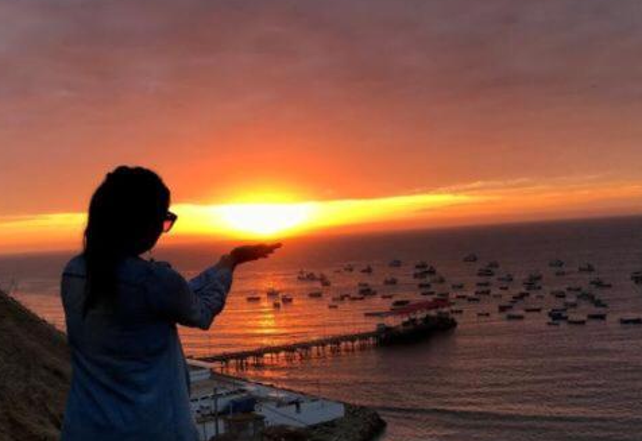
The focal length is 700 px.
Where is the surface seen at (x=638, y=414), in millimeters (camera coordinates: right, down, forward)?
(19361, 11838, 42509)

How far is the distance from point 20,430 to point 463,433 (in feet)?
116

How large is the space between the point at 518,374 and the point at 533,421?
13.2 m

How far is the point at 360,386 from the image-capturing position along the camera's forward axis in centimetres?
5619

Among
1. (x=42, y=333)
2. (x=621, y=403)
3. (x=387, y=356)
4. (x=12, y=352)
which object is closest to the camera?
(x=12, y=352)

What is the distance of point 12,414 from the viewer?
10352 millimetres

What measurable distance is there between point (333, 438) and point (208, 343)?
149 ft

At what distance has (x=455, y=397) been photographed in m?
49.8

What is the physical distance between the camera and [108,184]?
282 centimetres

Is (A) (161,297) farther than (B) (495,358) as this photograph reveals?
No

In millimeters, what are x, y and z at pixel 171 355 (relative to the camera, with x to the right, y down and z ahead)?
(-607, 550, 2907)

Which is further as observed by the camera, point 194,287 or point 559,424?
point 559,424

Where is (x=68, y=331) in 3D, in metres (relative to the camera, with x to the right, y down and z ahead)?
(-1.04, 0.45, 2.94)

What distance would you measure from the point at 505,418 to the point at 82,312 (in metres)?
44.2

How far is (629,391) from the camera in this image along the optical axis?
4820 cm

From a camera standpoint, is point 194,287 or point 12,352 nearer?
point 194,287

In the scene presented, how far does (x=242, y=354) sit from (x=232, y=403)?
33.3 meters

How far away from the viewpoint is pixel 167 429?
283 centimetres

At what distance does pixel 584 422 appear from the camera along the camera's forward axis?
41766mm

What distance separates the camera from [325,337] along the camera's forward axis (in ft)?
251

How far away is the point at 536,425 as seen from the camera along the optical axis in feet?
137

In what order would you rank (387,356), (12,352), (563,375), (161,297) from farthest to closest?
1. (387,356)
2. (563,375)
3. (12,352)
4. (161,297)

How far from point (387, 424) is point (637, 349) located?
3047 cm
